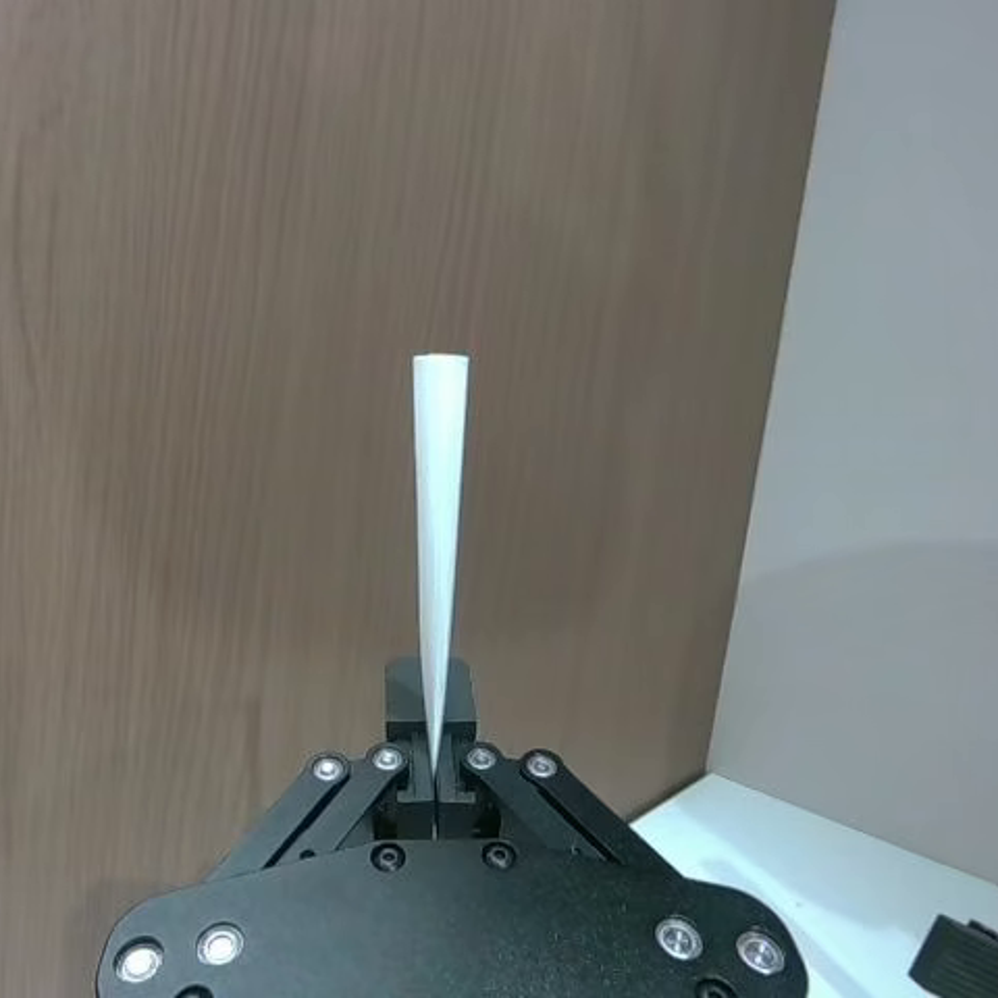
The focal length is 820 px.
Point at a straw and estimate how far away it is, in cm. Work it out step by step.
Position in the image: (439, 541)
Opposite edges: (440, 354), (440, 739)
Span in pixels = 739 - 354 = 385 px
Actual span ≈ 7.4 cm
Distance from the camera = focal length · actual span / span in pixels = 820 · 7.4 / 385 = 15.8 cm
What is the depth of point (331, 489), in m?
0.364
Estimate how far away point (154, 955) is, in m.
0.112
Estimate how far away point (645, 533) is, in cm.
59.8
